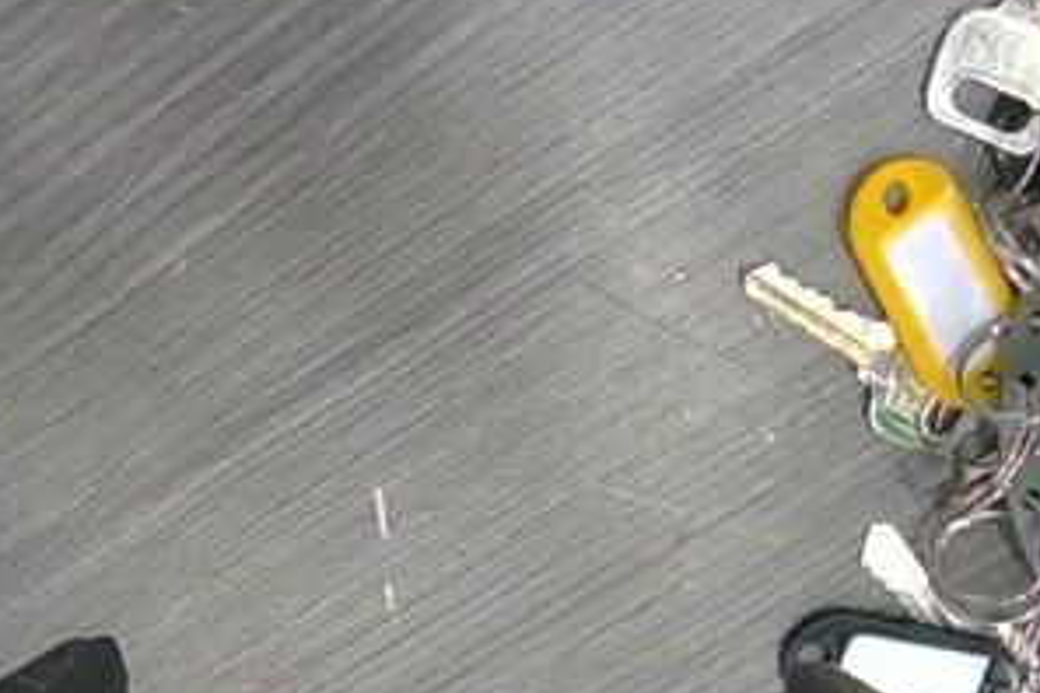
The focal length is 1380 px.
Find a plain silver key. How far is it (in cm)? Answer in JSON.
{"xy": [1013, 54], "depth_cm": 23.4}
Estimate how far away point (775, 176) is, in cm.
24.0
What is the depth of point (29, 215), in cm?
23.4
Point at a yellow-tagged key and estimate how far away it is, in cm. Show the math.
Location: (936, 281)
Endpoints: (884, 310), (994, 255)
Apparent size = √((994 − 884)² + (310 − 255)²) = 123 px
Real size ≈ 2.2 cm
Depth = focal length × real size ÷ apparent size = 1380 × 2.2 ÷ 123 = 24.7 cm
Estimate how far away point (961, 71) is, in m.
0.235
